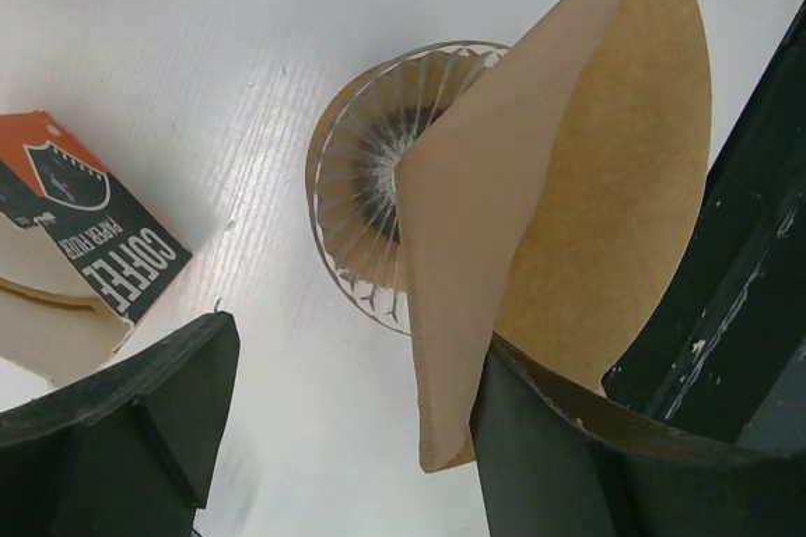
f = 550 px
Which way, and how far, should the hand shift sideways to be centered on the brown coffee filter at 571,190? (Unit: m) 0.057 right
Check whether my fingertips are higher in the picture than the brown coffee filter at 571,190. no
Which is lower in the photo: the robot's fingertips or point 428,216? the robot's fingertips
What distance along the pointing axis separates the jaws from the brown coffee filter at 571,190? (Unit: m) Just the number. 0.021
